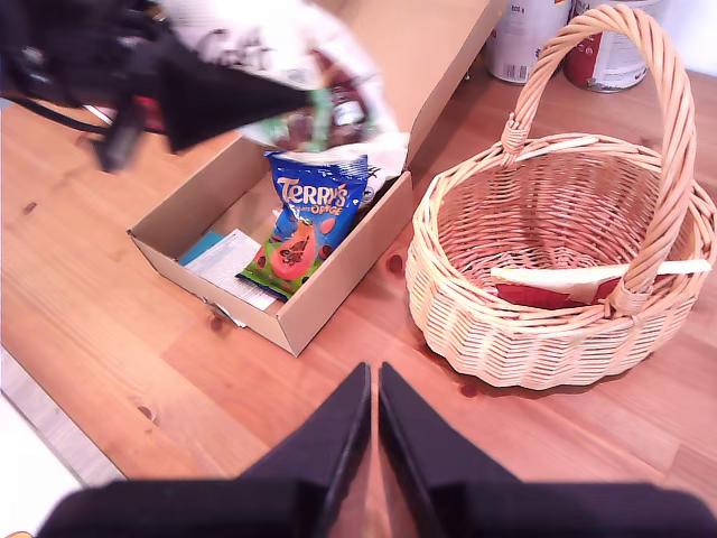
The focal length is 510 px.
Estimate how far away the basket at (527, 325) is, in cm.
34.0
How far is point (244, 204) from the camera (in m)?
0.59
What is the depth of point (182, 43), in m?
0.28
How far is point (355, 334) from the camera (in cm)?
47.0
